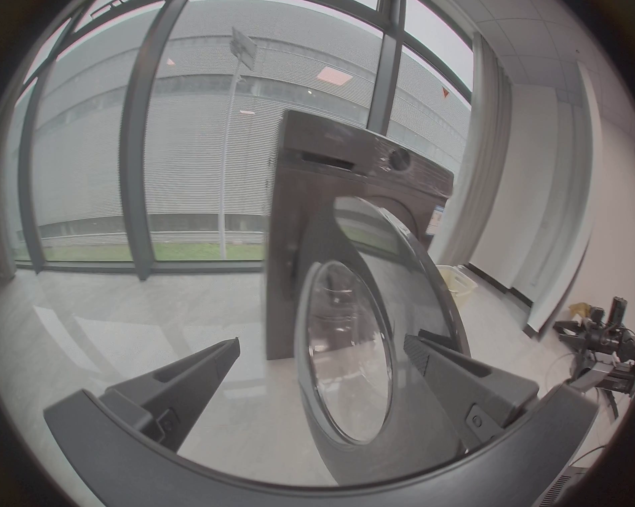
depth to the spot at pixel (x=433, y=142)	43.7 inches.
distance camera to the spot at pixel (x=346, y=104)	35.5 inches.
larger camera distance the spot at pixel (x=259, y=331) or the spot at pixel (x=310, y=215)	The spot at pixel (x=259, y=331).
